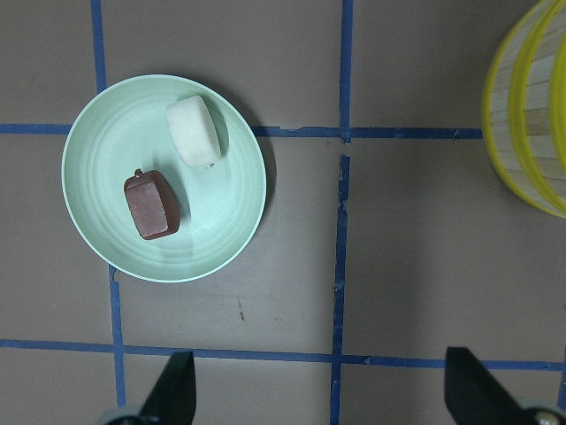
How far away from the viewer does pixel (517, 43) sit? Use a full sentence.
From the lens, pixel (517, 43) is about 33.6 cm away.
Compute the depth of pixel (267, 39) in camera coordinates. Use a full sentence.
Pixel (267, 39) is at a depth of 38.8 cm.
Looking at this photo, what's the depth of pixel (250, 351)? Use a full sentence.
From the viewpoint of this photo, pixel (250, 351) is 44.4 cm away.
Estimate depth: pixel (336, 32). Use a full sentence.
The range from the camera to pixel (336, 32) is 38.4 cm.
